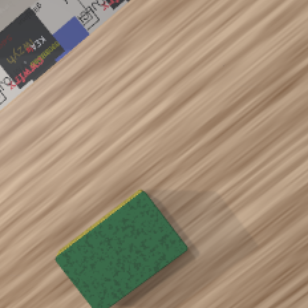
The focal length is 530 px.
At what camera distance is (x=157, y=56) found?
44.3cm

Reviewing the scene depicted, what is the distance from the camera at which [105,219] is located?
1.340ft

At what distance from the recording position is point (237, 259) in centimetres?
45.0

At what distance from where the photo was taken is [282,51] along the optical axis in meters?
0.45

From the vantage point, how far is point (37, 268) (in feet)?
1.42

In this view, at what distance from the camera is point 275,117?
453 mm

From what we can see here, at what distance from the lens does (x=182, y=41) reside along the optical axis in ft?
1.46

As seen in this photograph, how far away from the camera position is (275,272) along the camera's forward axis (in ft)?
1.49

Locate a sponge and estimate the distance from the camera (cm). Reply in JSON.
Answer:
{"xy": [120, 251], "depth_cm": 40.9}
